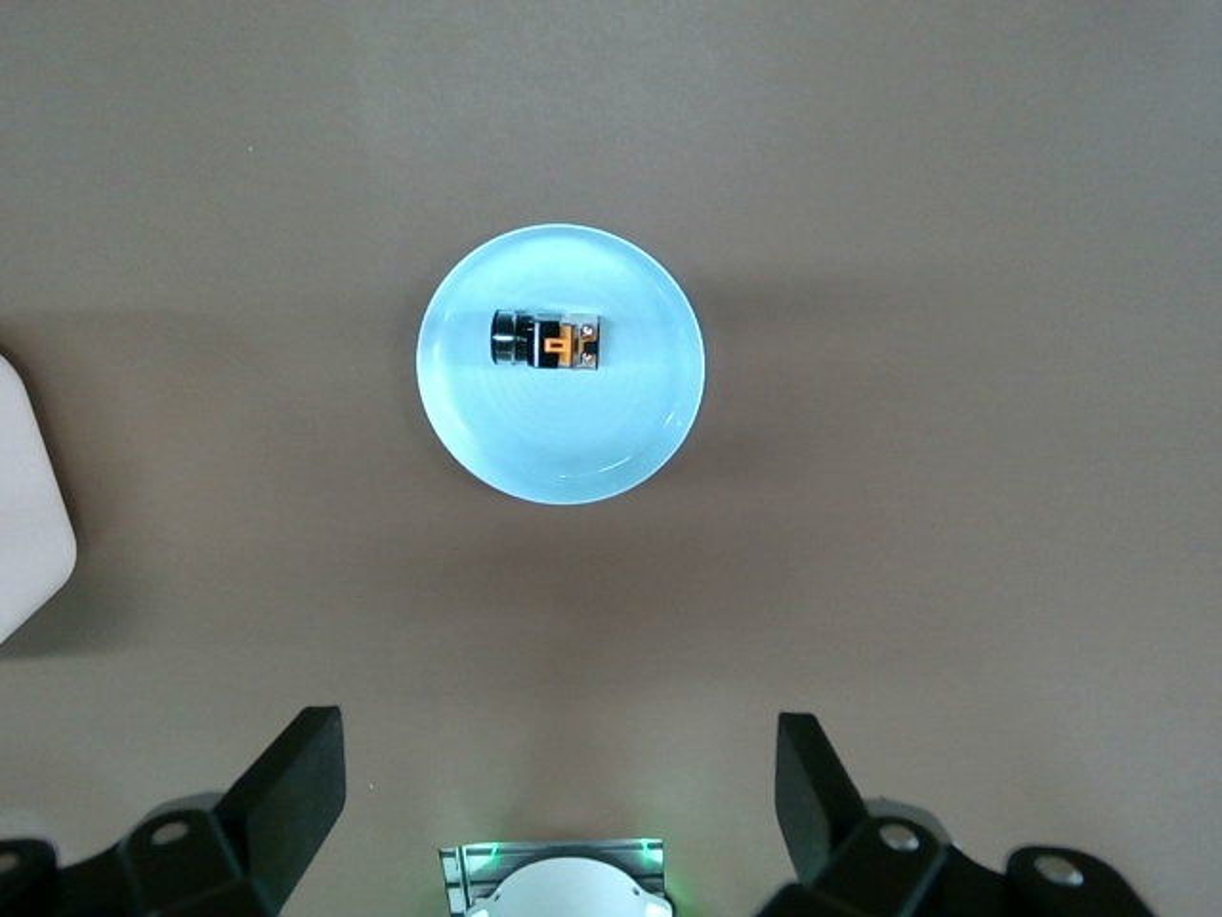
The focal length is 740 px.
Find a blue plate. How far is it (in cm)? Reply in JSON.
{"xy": [631, 423], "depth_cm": 50.4}
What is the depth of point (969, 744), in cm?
62.1
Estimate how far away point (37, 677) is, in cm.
57.3
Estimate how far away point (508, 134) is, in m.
0.443
